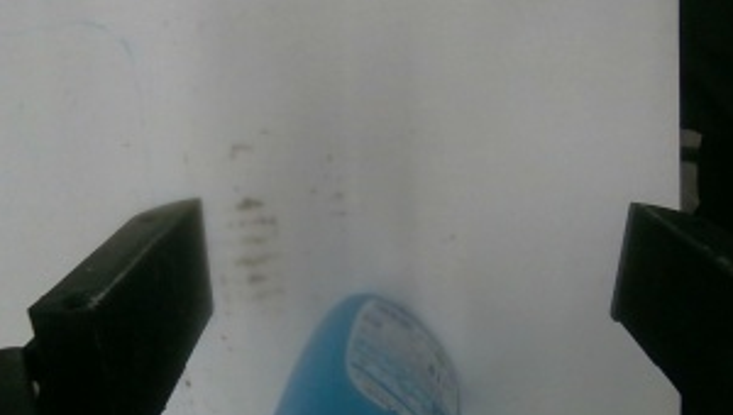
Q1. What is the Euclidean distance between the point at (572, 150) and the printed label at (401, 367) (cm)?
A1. 14.8

